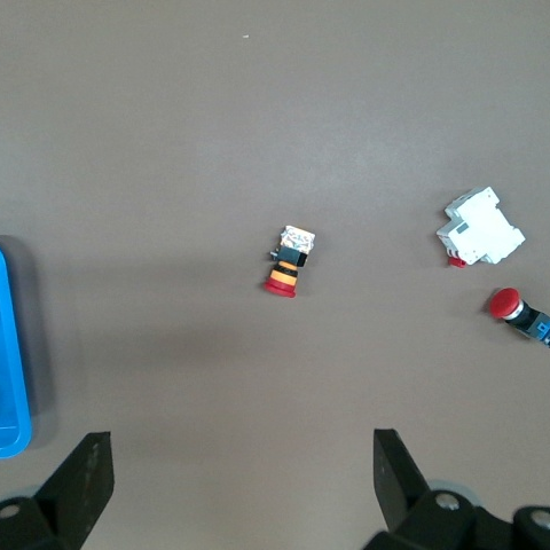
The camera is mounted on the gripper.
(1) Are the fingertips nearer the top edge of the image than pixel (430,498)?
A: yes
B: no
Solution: A
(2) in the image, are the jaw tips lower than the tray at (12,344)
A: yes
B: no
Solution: A
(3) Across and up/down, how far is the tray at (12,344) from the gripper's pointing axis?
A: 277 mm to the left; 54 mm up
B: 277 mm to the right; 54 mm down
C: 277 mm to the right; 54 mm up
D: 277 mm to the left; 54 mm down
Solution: D
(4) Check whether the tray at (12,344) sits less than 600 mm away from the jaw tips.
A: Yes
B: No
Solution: A
